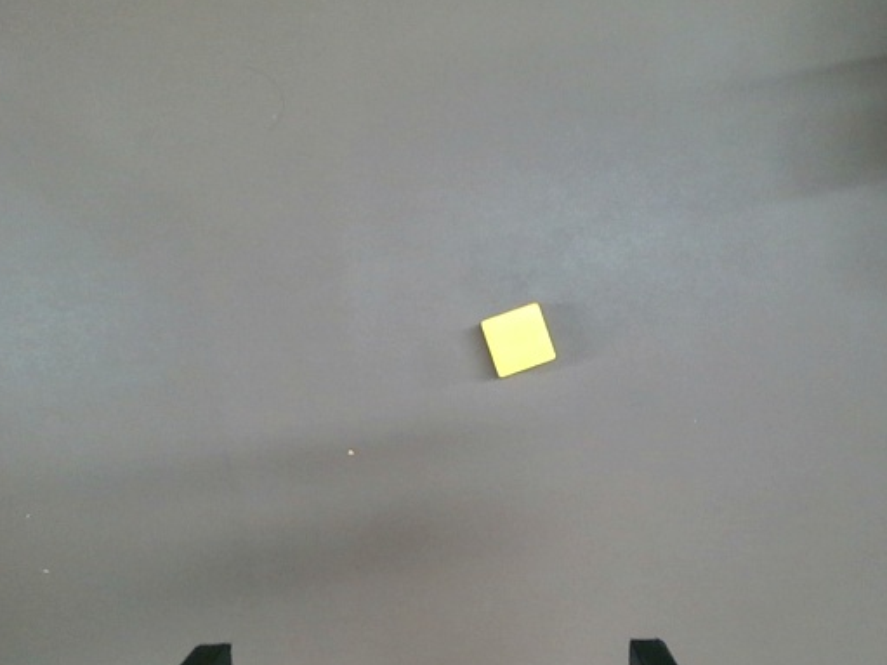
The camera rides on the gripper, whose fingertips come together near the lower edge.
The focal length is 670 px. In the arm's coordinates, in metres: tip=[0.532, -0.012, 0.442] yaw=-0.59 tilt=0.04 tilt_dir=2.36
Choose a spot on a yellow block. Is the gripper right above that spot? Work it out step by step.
Yellow block: pixel (516, 335)
Spot straight below the gripper: (480, 422)
Error right in the picture: about 0.031 m
Error up in the picture: about 0.076 m
Picture right, in the arm's axes = (cos(yaw), sin(yaw)) = (cos(-0.59), sin(-0.59)) = (0.831, -0.556)
Picture up, in the arm's axes = (-sin(yaw), cos(yaw)) = (0.556, 0.831)
Move = error right * picture right + error up * picture up = 0.031 * (0.831, -0.556) + 0.076 * (0.556, 0.831) = (0.068, 0.046) m
Target = tip + move = (0.532, -0.012) + (0.068, 0.046) = (0.600, 0.034) m
Length of the move = sqrt(0.068^2 + 0.046^2) = 0.082 m
Lined up (within 0.02 m)? 0.082 >= 0.02, so no
